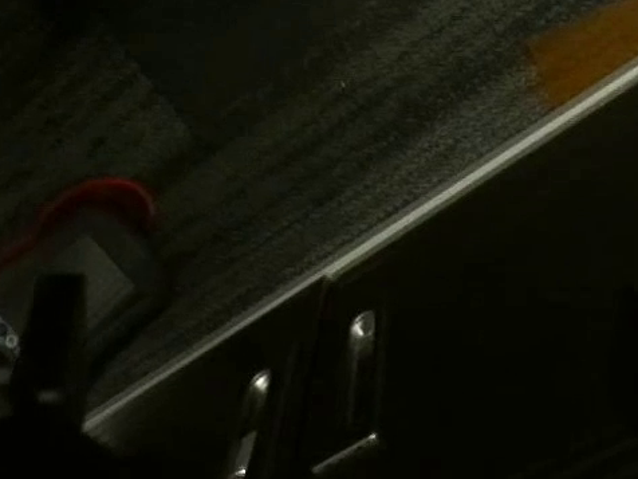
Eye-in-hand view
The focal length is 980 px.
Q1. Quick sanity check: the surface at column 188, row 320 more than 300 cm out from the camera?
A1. no

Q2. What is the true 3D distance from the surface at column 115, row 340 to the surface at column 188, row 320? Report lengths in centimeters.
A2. 9.2 cm

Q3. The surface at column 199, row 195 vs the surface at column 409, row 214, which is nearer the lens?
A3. The surface at column 409, row 214, by the look of it.

